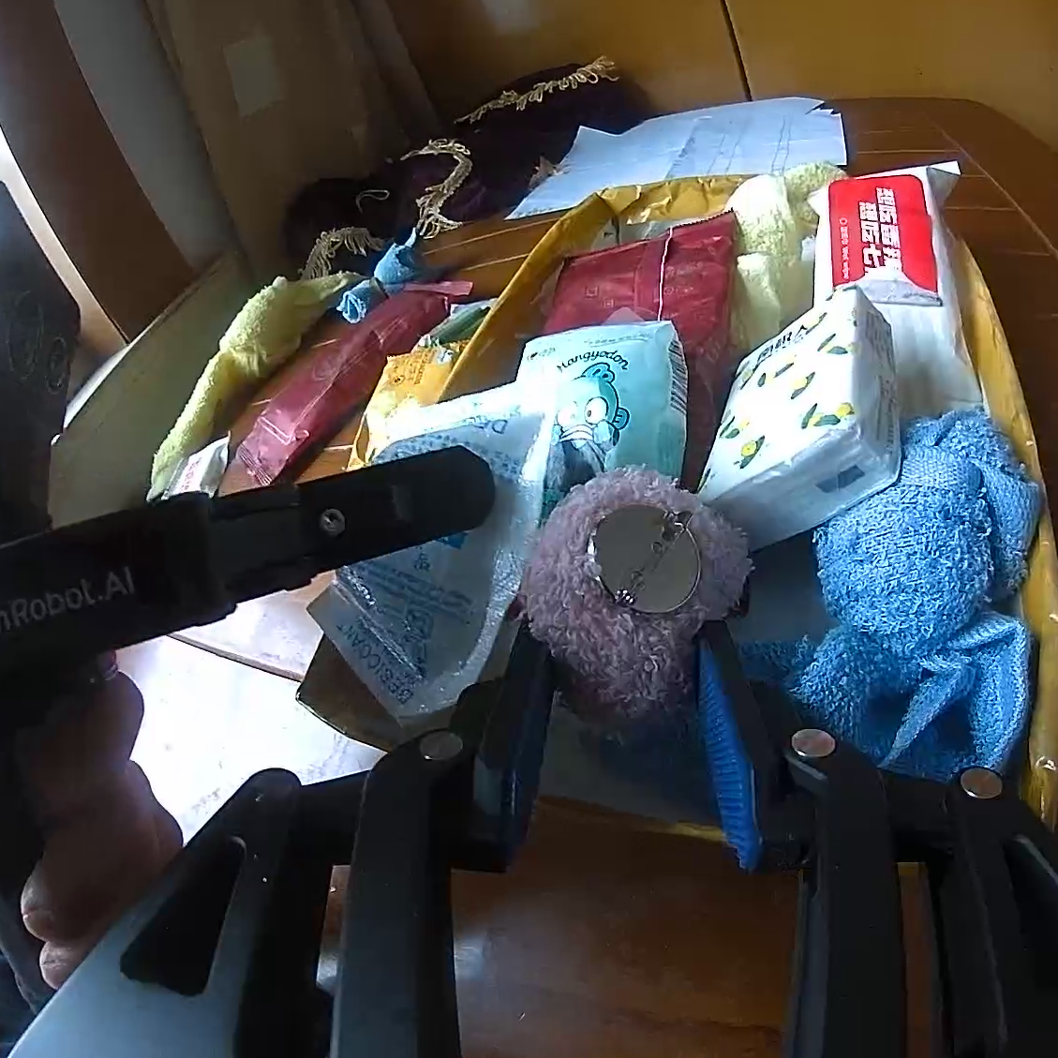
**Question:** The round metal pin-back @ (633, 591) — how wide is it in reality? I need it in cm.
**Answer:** 2.2 cm

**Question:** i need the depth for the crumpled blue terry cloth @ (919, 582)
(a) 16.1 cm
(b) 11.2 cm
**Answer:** b

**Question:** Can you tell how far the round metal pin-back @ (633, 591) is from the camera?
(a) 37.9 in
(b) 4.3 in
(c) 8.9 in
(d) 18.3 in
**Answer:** b

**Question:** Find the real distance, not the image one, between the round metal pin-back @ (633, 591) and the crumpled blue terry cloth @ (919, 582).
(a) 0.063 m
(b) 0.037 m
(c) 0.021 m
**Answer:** a

